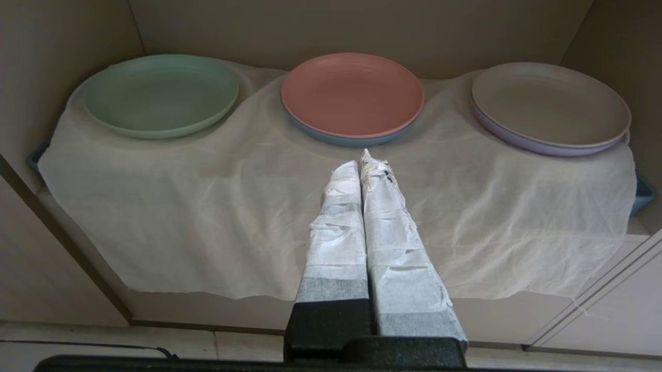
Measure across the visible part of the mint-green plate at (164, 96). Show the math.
Actual size: about 20.1 cm
Endpoints: (84, 96), (236, 96)
Apparent size = 236 - 84 = 152 px
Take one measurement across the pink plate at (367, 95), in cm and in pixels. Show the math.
Actual size: about 19.2 cm
Endpoints: (282, 95), (423, 95)
Apparent size = 423 - 282 = 141 px
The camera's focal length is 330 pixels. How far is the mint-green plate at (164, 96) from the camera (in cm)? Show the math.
Distance from the camera = focal length * actual size / apparent size = 330 * 20.1 / 152 = 43.6 cm
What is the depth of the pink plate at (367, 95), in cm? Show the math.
Distance from the camera = focal length * actual size / apparent size = 330 * 19.2 / 141 = 44.9 cm
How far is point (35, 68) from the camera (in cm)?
40.5
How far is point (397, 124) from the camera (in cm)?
43.0
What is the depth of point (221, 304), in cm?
61.8
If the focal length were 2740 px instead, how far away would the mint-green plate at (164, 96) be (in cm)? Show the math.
Distance from the camera = focal length * actual size / apparent size = 2740 * 20.1 / 152 = 362.3 cm
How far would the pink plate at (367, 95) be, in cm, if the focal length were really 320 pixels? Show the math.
Distance from the camera = focal length * actual size / apparent size = 320 * 19.2 / 141 = 43.6 cm
